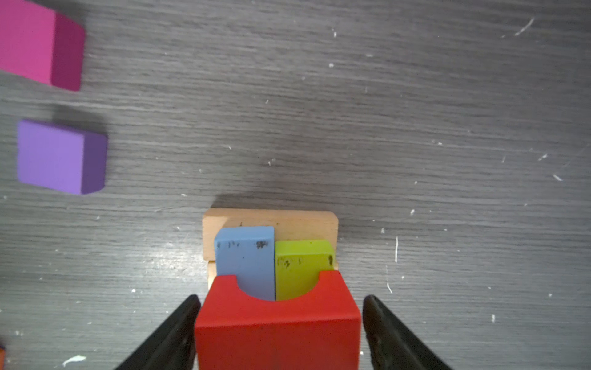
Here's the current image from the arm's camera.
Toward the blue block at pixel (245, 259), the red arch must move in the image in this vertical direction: up.
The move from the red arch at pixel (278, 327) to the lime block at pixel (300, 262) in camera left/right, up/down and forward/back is 0.4 inches to the right, 0.4 inches up and 1.1 inches forward.
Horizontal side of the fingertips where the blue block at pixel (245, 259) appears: left
